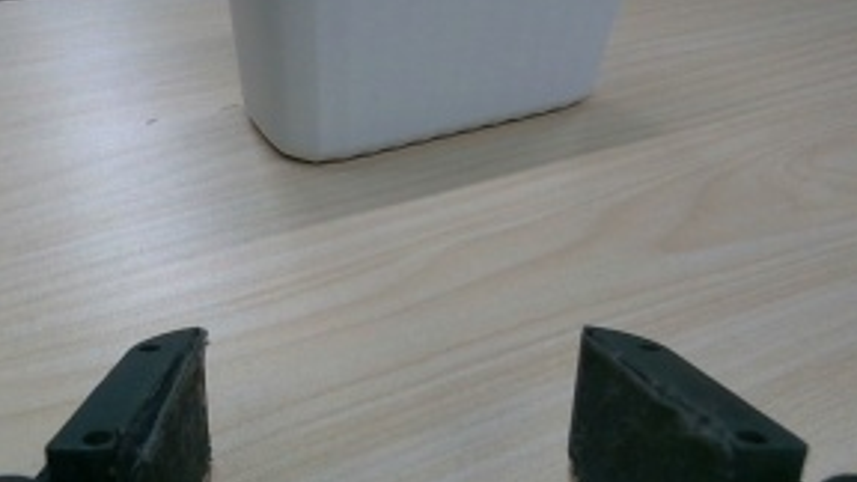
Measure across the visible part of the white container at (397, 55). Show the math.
Real size ≈ 14.0 cm
Edges: (239, 63), (599, 63)
Size in pixels = 599 − 239 = 360 px
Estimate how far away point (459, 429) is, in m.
0.15
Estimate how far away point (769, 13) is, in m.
0.36
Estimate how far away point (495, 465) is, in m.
0.14
